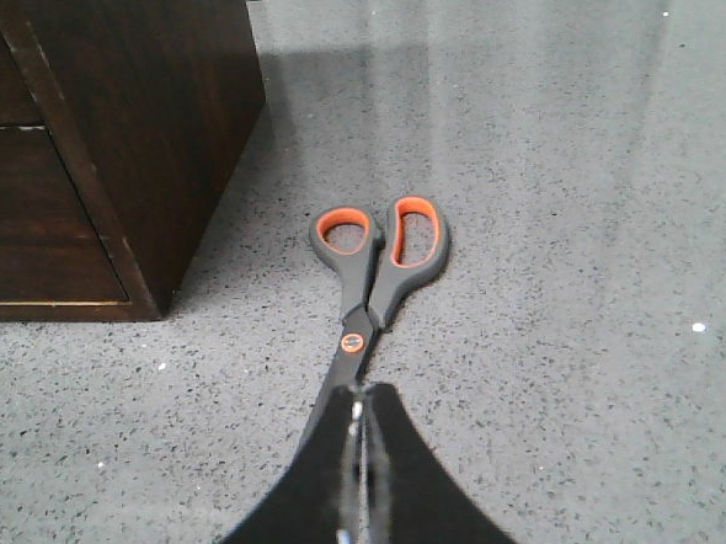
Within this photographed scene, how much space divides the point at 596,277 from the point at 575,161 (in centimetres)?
11.3

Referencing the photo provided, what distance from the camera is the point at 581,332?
28.7 centimetres

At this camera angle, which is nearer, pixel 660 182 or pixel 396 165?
pixel 660 182

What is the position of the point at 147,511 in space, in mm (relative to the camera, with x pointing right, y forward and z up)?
(-86, 243, -95)

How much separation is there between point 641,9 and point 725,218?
13.04 inches

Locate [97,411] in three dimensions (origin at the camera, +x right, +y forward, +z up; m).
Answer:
(-0.123, 0.282, -0.065)

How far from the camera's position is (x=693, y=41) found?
1.678ft

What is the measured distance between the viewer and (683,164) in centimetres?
38.1

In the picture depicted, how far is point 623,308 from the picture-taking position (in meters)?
0.30

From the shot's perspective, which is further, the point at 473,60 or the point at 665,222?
the point at 473,60

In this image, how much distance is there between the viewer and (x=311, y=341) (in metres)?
0.30

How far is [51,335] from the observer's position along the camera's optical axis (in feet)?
1.05

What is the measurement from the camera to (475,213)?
0.36 m

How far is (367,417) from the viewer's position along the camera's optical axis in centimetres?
9.7

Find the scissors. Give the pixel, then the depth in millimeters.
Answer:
(377, 271), 328 millimeters

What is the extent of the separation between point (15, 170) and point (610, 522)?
0.28 m

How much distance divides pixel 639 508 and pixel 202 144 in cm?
29.6

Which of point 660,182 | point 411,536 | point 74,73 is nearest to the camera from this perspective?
point 411,536
